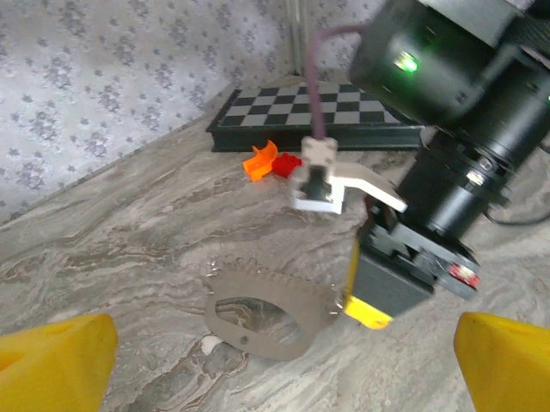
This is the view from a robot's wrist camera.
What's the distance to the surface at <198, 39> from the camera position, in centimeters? 68.2 cm.
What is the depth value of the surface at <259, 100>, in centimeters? 64.9 cm.
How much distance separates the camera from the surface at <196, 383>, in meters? 0.297 m.
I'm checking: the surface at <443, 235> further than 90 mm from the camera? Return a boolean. True
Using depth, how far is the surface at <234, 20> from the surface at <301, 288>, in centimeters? 62.6 cm.
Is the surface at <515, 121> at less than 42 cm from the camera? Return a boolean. True
